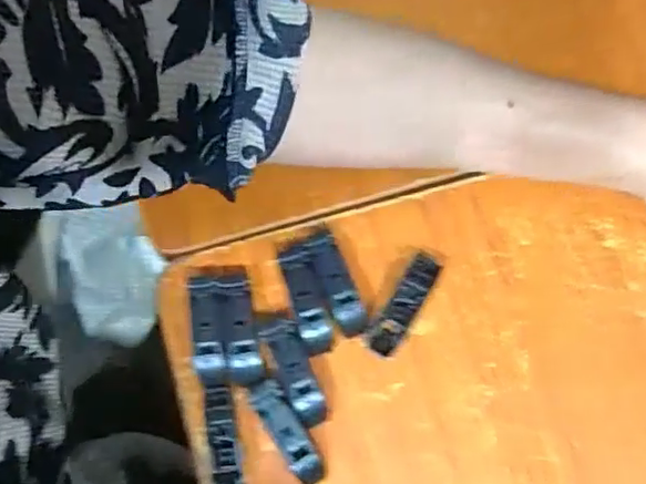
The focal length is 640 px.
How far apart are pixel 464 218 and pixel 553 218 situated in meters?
0.048

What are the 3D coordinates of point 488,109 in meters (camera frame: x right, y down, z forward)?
(0.075, -0.060, 0.303)

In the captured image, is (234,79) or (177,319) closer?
(234,79)

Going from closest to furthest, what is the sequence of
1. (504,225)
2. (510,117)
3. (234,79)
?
(234,79) → (510,117) → (504,225)

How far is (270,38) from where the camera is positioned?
274 mm

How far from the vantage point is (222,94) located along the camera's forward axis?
279 mm

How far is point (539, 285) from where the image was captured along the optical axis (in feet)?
1.122

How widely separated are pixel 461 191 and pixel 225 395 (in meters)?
0.166

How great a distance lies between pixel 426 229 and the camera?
34.5 cm

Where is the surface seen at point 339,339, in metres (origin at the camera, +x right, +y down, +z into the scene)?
(0.008, 0.050, 0.323)

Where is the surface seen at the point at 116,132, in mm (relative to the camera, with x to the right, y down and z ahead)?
(-82, -43, 251)

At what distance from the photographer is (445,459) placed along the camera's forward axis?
0.314 meters

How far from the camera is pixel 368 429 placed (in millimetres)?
316

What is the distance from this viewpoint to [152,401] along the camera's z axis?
501mm

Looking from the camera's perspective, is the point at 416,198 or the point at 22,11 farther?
the point at 416,198

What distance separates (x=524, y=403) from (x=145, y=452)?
26.9 centimetres

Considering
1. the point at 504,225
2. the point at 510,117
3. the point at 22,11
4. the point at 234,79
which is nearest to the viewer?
the point at 22,11

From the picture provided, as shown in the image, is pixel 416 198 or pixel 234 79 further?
pixel 416 198

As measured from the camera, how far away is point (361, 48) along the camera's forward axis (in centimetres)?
28.9

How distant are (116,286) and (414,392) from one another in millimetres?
252

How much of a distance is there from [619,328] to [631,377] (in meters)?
0.025

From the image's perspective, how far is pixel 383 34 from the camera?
29.5cm

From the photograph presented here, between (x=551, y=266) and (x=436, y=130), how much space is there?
102 millimetres
